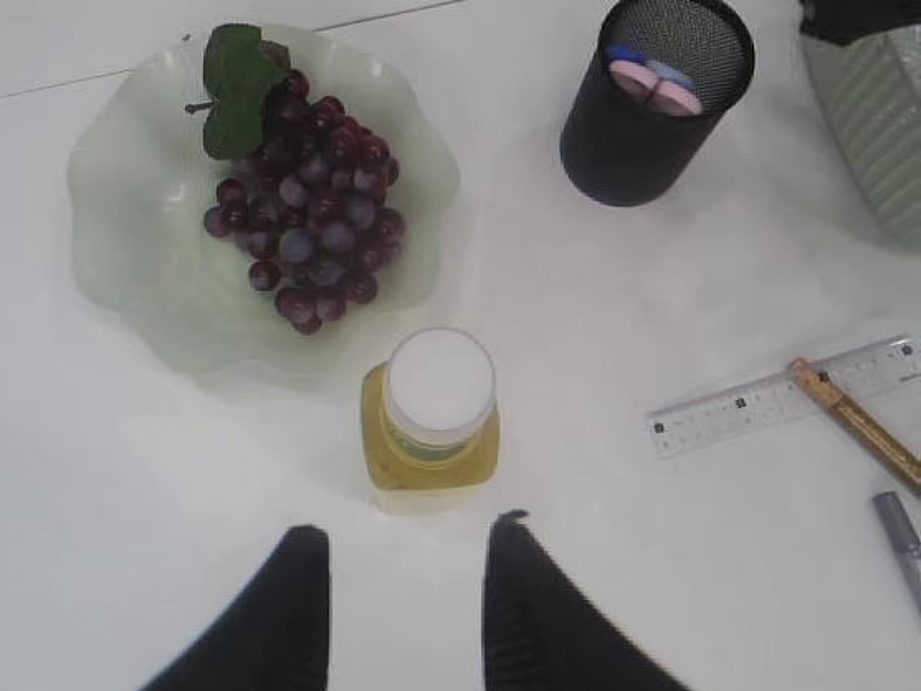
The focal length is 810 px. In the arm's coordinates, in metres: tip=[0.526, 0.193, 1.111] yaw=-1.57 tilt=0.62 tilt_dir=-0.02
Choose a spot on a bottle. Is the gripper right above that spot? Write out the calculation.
Bottle: at (435, 412)
Where the gripper would land: (386, 582)
Offset right in the image: about 0.014 m
Offset up in the image: about 0.057 m
Image right, in the arm's axes = (cos(yaw), sin(yaw)) = (cos(-1.57), sin(-1.57)) = (0.001, -1.000)
Image up, in the arm's axes = (-sin(yaw), cos(yaw)) = (1.000, 0.001)
Move = offset right * image right + offset up * image up = 0.014 * (0.001, -1.000) + 0.057 * (1.000, 0.001) = (0.057, -0.014) m
Goal = tip + move = (0.526, 0.193) + (0.057, -0.014) = (0.583, 0.179) m
Distance to move = sqrt(0.057^2 + (-0.014)^2) = 0.059 m
Lined up (within 0.02 m)? 0.059 >= 0.02, so no
